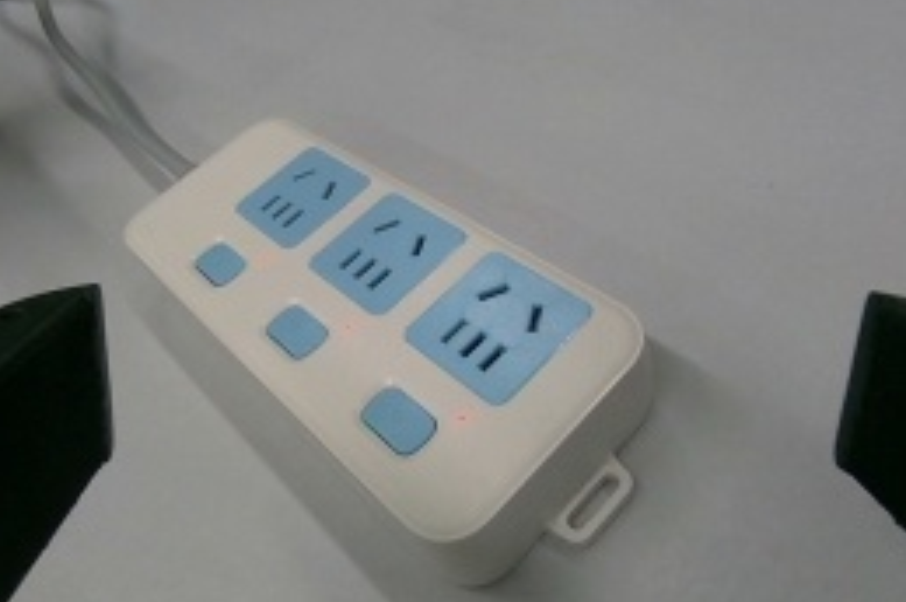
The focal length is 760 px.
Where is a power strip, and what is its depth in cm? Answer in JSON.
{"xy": [397, 334], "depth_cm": 18.9}
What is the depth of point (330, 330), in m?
0.20
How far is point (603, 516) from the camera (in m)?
0.17
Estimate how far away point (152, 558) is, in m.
0.20
